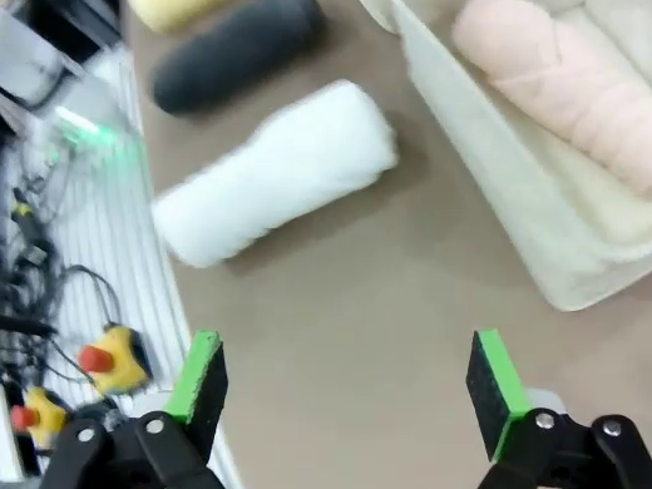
- What's the distance to point (534, 376) from the camera position?
- 316 millimeters
- Check: point (527, 217) nearer than 150 millimeters to camera? Answer yes or no.
- no
- Report the depth value at point (332, 468).
- 353 millimeters
- Report the depth value at point (532, 340).
- 324 millimeters
- Find the distance between point (304, 222) and the camera.
- 424 millimeters
- how far away is point (395, 342) from the camera in this shot
- 364 millimeters
- Give the depth of point (523, 39) relative to the camera.
- 308 millimeters
